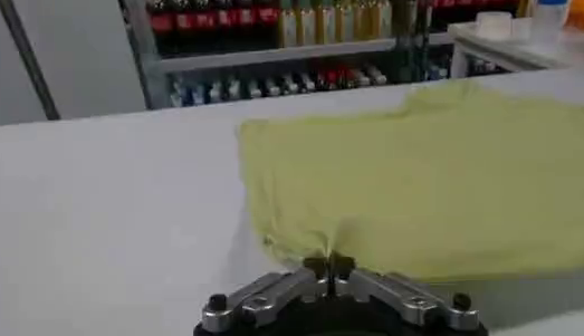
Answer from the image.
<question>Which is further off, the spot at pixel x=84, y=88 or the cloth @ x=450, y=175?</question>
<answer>the spot at pixel x=84, y=88</answer>
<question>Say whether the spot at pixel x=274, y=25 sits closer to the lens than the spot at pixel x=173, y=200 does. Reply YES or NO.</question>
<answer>NO</answer>
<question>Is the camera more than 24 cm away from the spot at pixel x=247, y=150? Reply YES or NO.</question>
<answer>YES</answer>
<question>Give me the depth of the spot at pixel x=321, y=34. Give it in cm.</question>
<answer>131.7 cm</answer>
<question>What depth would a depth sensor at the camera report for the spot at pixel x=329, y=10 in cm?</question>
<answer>128.6 cm</answer>
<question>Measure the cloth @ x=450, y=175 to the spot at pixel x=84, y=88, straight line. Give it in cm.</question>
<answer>194.0 cm</answer>
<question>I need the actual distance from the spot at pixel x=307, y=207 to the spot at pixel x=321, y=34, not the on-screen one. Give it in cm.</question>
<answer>108.6 cm</answer>
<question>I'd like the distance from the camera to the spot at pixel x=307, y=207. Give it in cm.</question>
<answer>36.7 cm</answer>
